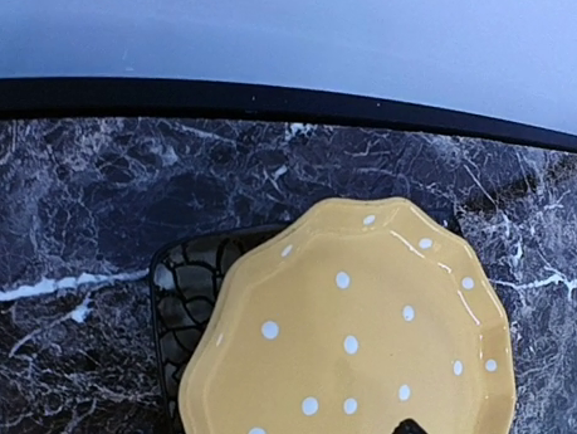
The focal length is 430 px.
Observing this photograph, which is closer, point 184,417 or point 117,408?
point 184,417

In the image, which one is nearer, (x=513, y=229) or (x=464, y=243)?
(x=464, y=243)

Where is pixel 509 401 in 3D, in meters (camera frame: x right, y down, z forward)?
(0.133, 0.109, 0.218)

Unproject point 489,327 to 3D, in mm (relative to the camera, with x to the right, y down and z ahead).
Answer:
(118, 64, 229)

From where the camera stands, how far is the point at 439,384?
21.2cm

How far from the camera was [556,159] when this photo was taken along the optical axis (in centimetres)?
41.3

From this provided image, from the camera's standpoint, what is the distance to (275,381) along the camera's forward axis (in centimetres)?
17.0

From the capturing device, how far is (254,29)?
213mm

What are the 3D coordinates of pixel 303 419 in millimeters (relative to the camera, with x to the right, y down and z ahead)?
(7, 87, 172)

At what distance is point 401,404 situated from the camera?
0.646 ft

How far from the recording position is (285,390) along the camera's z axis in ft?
0.562

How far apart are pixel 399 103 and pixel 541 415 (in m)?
0.282

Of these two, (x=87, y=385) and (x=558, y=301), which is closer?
(x=87, y=385)

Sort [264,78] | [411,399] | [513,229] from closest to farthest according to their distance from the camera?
[411,399], [264,78], [513,229]

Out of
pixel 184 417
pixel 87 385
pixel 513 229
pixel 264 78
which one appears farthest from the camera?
pixel 513 229

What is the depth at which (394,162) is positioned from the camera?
0.925ft

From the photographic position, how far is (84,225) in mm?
180

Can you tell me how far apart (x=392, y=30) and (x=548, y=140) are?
0.314 meters

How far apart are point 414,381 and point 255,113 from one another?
0.172m

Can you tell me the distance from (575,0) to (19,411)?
38.4cm

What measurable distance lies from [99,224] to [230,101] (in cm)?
10.7

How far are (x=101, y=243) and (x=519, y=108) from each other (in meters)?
0.391

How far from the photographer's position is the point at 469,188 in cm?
31.5
